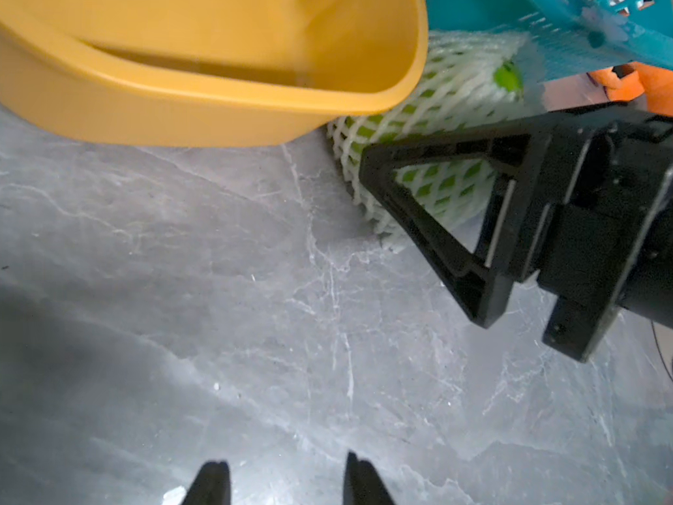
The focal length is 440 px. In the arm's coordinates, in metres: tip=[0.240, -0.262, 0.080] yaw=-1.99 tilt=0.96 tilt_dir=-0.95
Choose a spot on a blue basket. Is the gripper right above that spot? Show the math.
Blue basket: pixel (595, 22)
Going straight down, the gripper lands at: (294, 483)
Gap right in the image ≈ 0.117 m
Gap up in the image ≈ 0.146 m
Image right, in the arm's axes = (cos(yaw), sin(yaw)) = (cos(-1.99), sin(-1.99)) = (-0.407, -0.913)
Image up, in the arm's axes = (-sin(yaw), cos(yaw)) = (0.913, -0.407)
Move = gap right × image right + gap up × image up = 0.117 × (-0.407, -0.913) + 0.146 × (0.913, -0.407) = (0.086, -0.166) m
Target = tip + move = (0.240, -0.262) + (0.086, -0.166) = (0.326, -0.428) m
Length of the move = √(0.086² + (-0.166)²) = 0.187 m
Lined up (within 0.02 m)? 0.187 ≥ 0.02, so no
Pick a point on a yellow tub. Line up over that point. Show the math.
Yellow tub: pixel (134, 38)
Going straight down, the gripper lands at: (294, 483)
Gap right in the image ≈ -0.032 m
Gap up in the image ≈ 0.137 m
Image right, in the arm's axes = (cos(yaw), sin(yaw)) = (cos(-1.99), sin(-1.99)) = (-0.407, -0.913)
Image up, in the arm's axes = (-sin(yaw), cos(yaw)) = (0.913, -0.407)
Move = gap right × image right + gap up × image up = -0.032 × (-0.407, -0.913) + 0.137 × (0.913, -0.407) = (0.138, -0.027) m
Target = tip + move = (0.240, -0.262) + (0.138, -0.027) = (0.378, -0.289) m
Length of the move = √(0.138² + (-0.027)²) = 0.141 m
Already lined up (within 0.02 m)? 0.141 ≥ 0.02, so no
